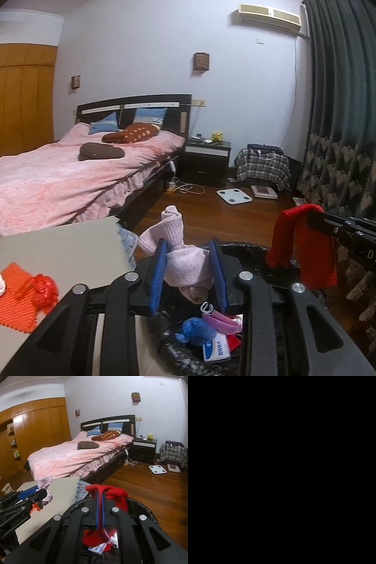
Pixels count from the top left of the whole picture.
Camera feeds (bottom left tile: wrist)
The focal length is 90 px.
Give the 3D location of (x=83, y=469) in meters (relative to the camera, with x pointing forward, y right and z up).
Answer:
(1.027, -0.120, 0.011)

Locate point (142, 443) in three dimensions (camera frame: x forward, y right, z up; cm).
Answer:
(147.0, 93.9, 50.9)

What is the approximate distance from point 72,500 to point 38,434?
322.9cm

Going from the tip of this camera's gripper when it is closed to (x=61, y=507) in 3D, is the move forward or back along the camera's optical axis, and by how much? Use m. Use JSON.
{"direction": "forward", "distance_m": 0.237}

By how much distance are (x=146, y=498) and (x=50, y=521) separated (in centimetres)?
108.1

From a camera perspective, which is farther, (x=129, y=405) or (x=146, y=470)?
(x=129, y=405)

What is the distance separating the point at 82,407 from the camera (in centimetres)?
250.5

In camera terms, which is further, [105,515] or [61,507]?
[61,507]

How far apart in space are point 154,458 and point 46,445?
3.40 m

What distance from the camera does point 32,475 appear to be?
5.193ft

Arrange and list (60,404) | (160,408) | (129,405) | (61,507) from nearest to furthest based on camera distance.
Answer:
(61,507), (160,408), (129,405), (60,404)

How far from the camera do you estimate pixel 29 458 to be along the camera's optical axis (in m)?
1.46

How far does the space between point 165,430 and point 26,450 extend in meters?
4.02

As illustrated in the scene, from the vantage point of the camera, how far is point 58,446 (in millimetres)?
1899

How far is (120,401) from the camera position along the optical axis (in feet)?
5.37

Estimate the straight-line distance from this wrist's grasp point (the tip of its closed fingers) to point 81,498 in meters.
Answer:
0.47

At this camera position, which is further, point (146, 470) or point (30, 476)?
point (30, 476)

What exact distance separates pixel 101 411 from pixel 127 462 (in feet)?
5.42

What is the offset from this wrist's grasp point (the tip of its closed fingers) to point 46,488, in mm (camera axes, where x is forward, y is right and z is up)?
(55, -121, -4)

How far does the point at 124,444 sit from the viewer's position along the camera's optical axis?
156.8cm

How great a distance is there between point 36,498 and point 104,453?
3.765 feet

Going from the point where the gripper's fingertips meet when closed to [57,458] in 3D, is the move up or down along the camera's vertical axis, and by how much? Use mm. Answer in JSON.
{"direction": "up", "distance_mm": 174}

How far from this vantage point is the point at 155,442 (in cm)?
128.9

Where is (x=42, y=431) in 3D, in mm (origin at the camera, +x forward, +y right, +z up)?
(2647, -1934, 1408)

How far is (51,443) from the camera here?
3.06 meters

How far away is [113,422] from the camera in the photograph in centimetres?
200.0

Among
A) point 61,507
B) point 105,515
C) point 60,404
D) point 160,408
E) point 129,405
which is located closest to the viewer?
point 105,515
